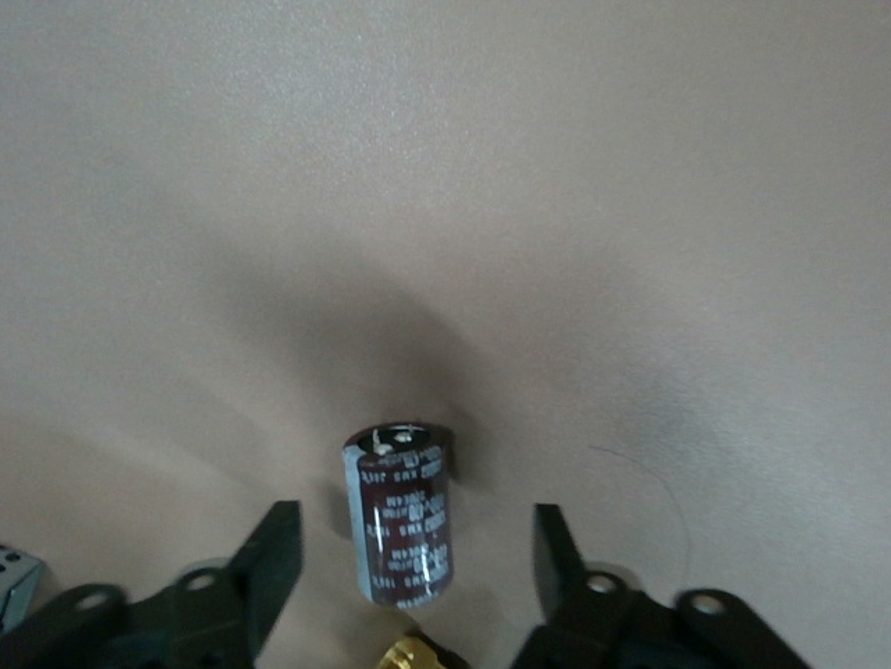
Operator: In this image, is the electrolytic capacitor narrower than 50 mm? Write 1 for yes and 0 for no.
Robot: 1
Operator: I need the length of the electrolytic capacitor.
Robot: ~53 mm
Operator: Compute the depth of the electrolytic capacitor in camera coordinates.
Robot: ~151 mm
